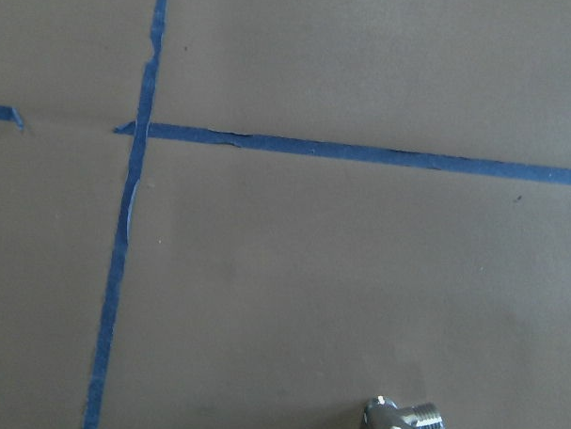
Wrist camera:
Q: how far apart the surface at [275, 201] and the surface at [381, 33]
(in cm)
A: 12.9 cm.
Q: In this picture, how far from the camera is the surface at [275, 201] (cm)?
A: 27.8 cm.
Q: At what distance from the camera does the surface at [381, 33] appear (cm)?
A: 28.1 cm.
Q: distance from camera to the surface at [505, 285] (cm)?
A: 26.2 cm.
Q: Need depth of the surface at [258, 180] from the camera. (in cm)
A: 28.0 cm.
